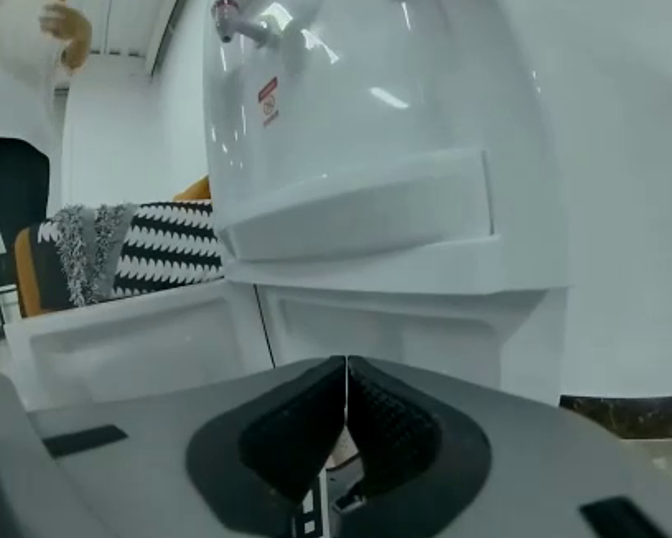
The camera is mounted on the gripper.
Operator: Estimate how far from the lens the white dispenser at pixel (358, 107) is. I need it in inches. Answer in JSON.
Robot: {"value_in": 5.4}
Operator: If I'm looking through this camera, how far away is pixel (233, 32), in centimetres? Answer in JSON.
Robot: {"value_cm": 16.2}
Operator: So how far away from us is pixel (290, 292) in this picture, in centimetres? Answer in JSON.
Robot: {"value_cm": 24.9}
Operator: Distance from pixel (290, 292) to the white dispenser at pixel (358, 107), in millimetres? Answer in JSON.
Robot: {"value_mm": 177}
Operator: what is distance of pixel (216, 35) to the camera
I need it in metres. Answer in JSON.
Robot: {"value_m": 0.211}
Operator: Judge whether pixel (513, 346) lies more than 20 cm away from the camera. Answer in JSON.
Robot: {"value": false}
